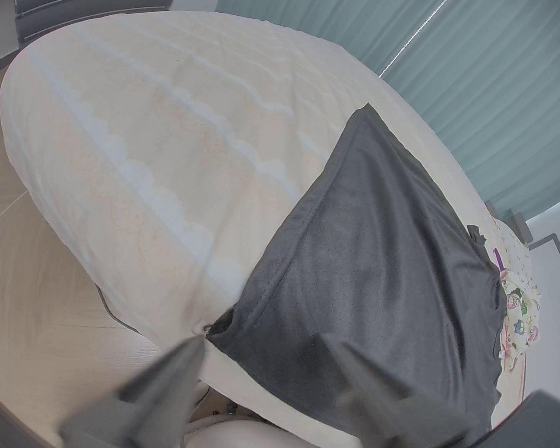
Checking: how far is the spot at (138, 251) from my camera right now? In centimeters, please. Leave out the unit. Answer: 8.9
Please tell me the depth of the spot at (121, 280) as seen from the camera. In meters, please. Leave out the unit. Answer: 0.088
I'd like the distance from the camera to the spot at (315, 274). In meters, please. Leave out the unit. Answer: 0.119
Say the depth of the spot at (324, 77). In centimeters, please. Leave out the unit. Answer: 34.1
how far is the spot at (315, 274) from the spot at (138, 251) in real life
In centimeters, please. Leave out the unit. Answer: 10.3
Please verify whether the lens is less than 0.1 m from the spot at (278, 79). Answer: no
